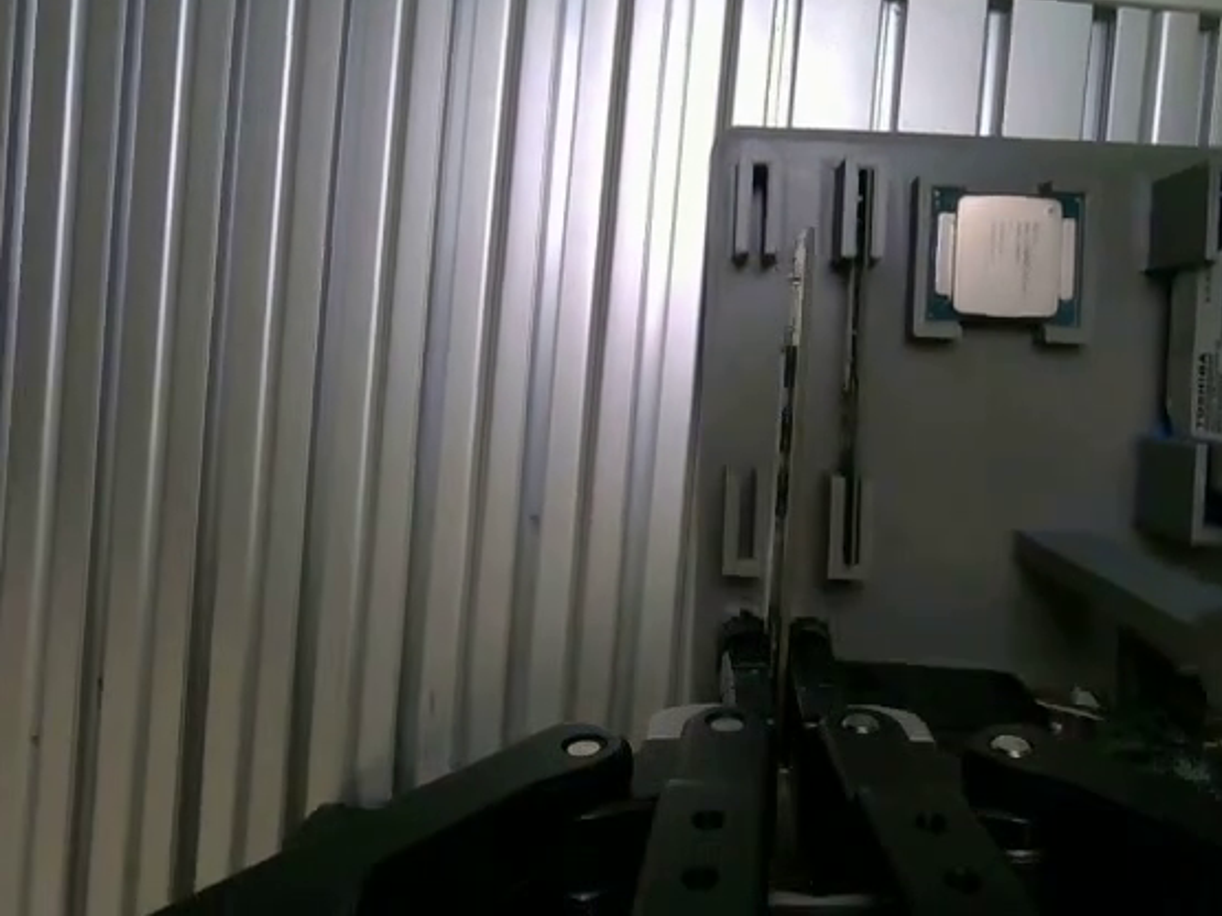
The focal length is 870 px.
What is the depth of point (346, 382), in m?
0.320
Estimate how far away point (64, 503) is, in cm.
31.9
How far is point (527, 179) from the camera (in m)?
0.320
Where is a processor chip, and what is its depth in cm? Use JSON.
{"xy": [1005, 254], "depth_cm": 30.1}
